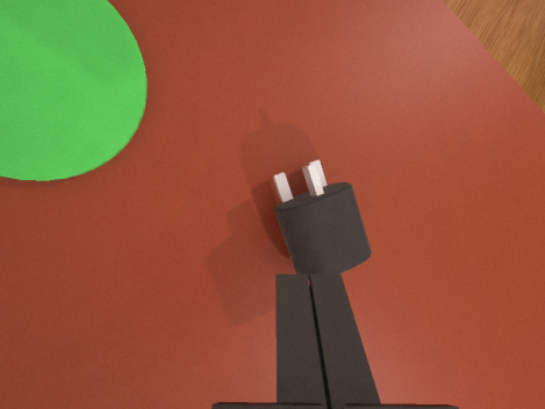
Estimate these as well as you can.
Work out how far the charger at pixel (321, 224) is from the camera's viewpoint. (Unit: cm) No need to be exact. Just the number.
14

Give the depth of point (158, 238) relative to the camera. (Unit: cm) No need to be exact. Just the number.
15

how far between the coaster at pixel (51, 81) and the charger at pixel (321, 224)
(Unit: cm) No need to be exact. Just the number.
14

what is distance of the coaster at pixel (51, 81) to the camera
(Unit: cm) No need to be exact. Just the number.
13

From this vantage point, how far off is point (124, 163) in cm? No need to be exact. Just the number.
15

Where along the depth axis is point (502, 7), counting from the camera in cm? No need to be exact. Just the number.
119

